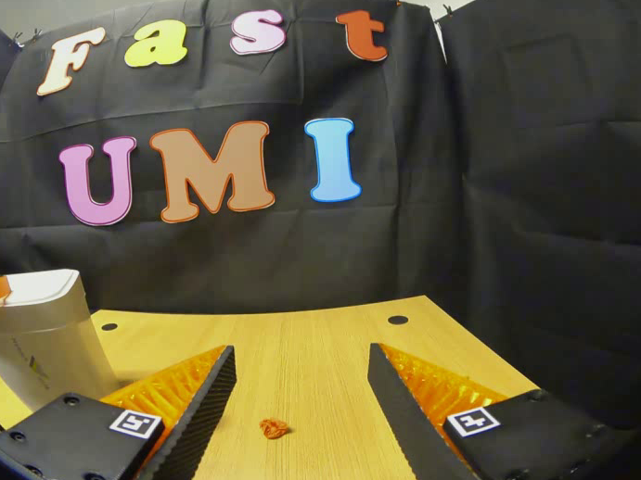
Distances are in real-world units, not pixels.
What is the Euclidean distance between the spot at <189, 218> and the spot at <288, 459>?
about 74.5 cm

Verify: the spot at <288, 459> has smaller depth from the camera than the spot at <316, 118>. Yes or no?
yes

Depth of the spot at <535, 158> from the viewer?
about 69.4 cm

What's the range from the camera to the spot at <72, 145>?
about 70.3 cm

